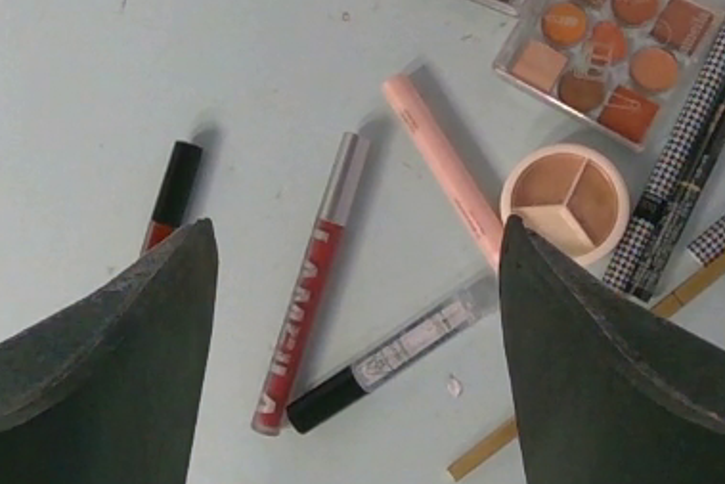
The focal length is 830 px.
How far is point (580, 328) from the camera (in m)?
0.096
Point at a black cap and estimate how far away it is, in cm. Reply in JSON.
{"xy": [329, 400], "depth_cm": 34.0}
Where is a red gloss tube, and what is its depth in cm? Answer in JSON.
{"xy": [308, 303], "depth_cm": 34.9}
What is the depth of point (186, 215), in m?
0.381
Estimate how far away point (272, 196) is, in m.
0.372
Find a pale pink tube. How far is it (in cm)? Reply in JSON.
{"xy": [444, 167], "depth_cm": 34.3}
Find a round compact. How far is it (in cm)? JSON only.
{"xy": [567, 205], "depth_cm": 32.4}
